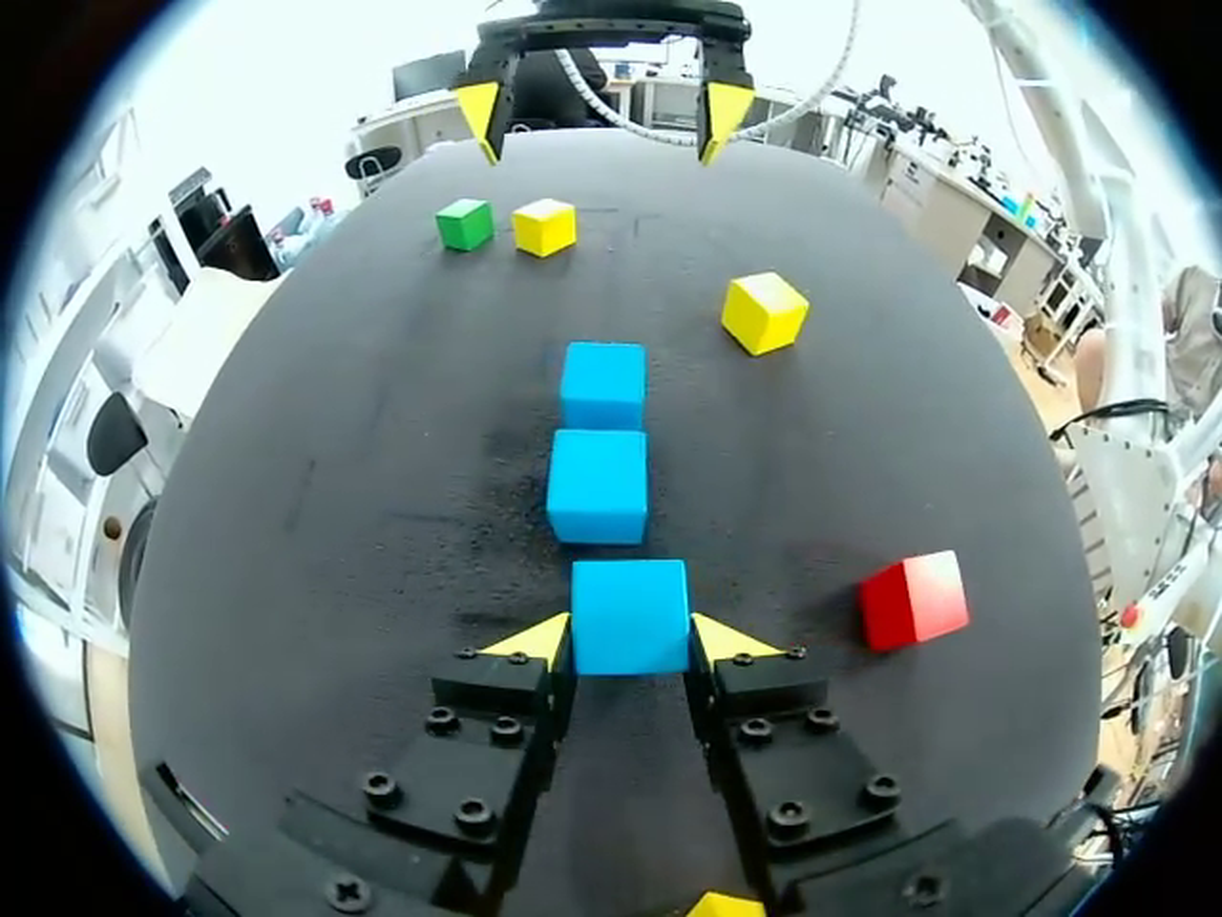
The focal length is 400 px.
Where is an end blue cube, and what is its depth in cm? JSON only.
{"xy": [631, 612], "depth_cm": 9.8}
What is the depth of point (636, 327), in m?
0.204
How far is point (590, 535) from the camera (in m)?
0.135
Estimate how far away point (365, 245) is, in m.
0.269
